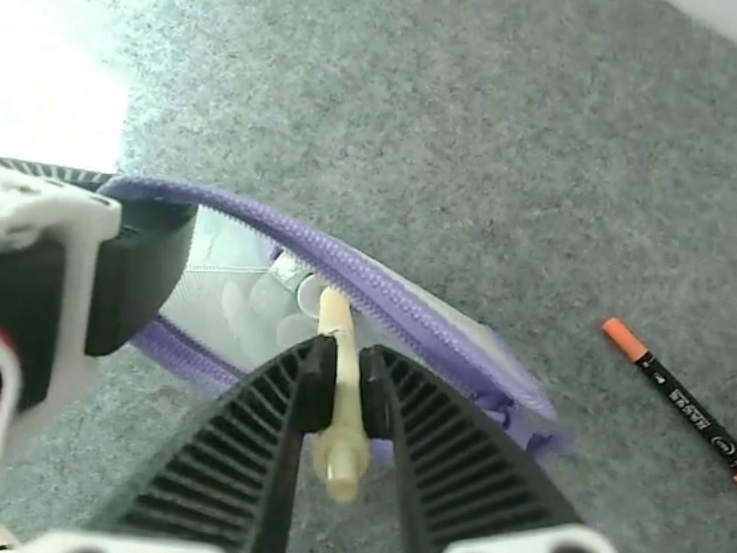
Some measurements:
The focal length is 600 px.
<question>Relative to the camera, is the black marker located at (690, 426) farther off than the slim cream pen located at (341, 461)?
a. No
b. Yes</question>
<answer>b</answer>
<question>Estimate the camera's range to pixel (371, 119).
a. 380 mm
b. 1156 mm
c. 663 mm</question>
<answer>a</answer>
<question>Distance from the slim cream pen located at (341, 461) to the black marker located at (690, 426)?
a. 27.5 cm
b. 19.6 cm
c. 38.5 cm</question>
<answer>a</answer>
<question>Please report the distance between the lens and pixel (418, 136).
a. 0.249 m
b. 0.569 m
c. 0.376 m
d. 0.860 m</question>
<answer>c</answer>
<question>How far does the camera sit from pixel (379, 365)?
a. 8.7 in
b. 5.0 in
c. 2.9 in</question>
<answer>b</answer>
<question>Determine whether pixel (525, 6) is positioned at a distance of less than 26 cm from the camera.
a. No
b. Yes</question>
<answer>a</answer>
